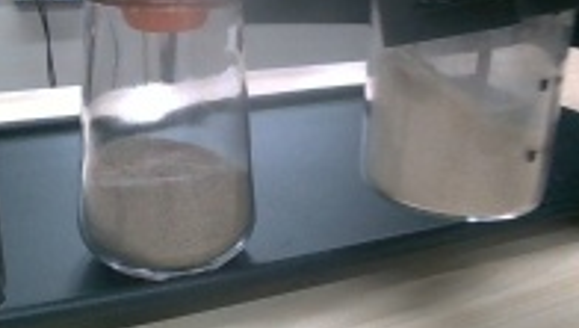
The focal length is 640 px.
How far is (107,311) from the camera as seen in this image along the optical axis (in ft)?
0.758

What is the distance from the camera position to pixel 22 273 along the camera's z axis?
254 mm

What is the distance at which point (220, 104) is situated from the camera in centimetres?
23.7

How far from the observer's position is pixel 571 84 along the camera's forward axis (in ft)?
2.243

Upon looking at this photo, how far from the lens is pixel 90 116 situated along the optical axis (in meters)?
0.236

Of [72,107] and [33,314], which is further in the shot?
[72,107]

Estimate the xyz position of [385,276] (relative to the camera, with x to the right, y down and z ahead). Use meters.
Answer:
(0.041, 0.049, 0.288)

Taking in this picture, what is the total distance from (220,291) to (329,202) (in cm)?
9.3

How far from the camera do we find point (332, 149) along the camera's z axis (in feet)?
1.325

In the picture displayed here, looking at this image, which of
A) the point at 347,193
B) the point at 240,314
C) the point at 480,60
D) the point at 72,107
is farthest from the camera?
the point at 72,107

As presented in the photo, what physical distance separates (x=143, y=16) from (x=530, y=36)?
0.123m

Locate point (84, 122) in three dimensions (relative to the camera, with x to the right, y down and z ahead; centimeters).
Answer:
(-7.9, -1.6, 24.1)

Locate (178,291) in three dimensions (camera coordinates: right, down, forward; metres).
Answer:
(-0.042, 0.047, 0.240)

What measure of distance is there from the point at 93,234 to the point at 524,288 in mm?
184

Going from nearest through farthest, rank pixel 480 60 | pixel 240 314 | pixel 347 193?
pixel 480 60, pixel 240 314, pixel 347 193

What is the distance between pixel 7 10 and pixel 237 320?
158.4 centimetres

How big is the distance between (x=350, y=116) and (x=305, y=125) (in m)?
0.041

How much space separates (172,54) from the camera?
0.219m

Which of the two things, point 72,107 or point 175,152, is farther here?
point 72,107

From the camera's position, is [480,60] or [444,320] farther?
[444,320]

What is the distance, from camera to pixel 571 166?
41.0 cm

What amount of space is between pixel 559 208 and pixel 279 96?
0.726 ft

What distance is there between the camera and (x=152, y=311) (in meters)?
0.249
